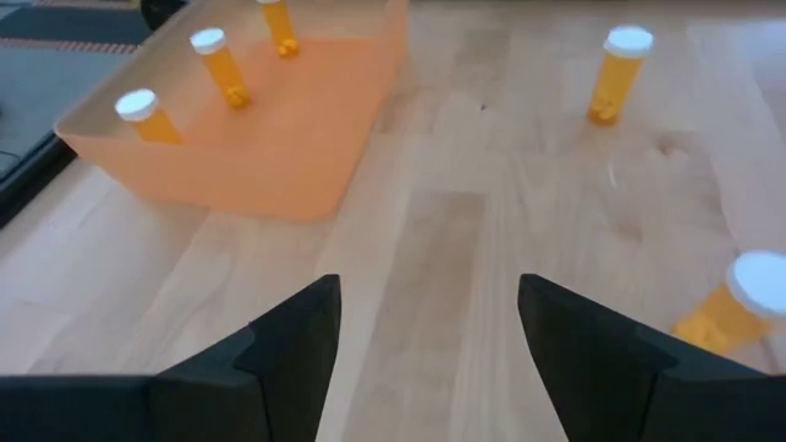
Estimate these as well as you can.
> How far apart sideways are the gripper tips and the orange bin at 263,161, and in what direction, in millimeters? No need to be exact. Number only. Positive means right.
-82
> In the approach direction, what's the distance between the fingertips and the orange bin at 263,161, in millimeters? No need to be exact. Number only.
115
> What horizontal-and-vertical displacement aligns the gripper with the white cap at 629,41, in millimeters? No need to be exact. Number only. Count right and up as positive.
(136, 79)
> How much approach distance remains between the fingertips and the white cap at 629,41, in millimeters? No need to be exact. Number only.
176
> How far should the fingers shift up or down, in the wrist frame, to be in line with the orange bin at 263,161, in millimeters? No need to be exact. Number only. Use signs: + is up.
15
